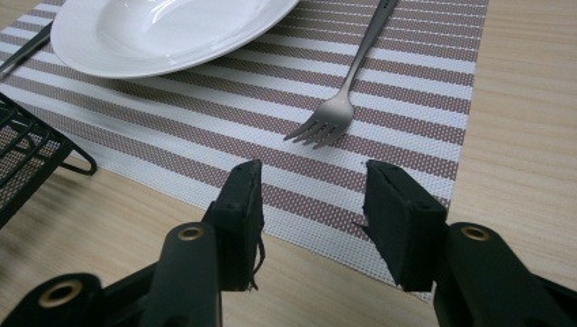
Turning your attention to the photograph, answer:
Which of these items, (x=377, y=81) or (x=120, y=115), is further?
(x=120, y=115)

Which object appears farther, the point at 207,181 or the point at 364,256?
the point at 207,181

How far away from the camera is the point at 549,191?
138 mm

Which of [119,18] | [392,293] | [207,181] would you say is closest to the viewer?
[392,293]

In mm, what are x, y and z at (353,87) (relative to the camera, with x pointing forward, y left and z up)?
(192, -42, 49)

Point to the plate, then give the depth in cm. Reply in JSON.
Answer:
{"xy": [155, 32], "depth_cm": 25.3}

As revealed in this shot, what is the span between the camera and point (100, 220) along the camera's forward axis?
0.551 feet

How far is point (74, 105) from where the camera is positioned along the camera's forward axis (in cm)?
22.9

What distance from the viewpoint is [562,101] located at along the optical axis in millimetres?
163

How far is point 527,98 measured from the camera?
0.167 metres

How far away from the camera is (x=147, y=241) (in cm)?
15.6

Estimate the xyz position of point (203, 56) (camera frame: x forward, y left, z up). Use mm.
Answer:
(176, 50, 63)

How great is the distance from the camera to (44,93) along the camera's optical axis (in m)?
0.243

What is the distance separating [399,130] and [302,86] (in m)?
0.070

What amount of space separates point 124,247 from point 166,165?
5.1 cm

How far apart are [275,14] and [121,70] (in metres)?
0.104

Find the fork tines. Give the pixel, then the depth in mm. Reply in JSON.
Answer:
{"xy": [320, 126], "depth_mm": 175}

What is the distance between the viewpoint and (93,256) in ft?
0.513

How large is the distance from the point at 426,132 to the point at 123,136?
0.635 ft
